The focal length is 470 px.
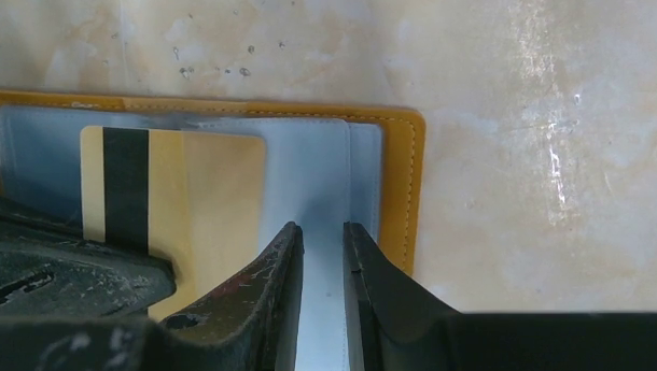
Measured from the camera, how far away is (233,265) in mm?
164

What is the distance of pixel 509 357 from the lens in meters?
0.03

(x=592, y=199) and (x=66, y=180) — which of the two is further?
(x=66, y=180)

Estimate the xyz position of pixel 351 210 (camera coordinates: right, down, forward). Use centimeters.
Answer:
(0.8, 0.8, 15.3)

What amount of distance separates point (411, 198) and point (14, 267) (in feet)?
0.40

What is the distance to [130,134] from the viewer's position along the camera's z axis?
0.462 ft

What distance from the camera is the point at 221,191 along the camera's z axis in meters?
0.16

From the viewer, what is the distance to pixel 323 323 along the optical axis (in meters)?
0.17

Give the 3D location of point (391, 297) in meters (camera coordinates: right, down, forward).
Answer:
(0.012, 0.021, 0.086)

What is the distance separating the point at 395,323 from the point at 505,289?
0.10m

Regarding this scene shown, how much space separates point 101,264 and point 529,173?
0.14 m

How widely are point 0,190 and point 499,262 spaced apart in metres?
0.18

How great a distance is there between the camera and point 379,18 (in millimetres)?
138

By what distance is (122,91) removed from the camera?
0.16 meters

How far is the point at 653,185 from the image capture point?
139 millimetres

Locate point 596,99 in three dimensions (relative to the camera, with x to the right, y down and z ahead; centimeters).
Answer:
(7.9, -2.5, 13.4)

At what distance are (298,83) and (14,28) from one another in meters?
0.10

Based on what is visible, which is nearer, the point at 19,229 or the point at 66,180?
the point at 19,229

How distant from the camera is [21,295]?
139 millimetres

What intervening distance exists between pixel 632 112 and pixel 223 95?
0.415 ft
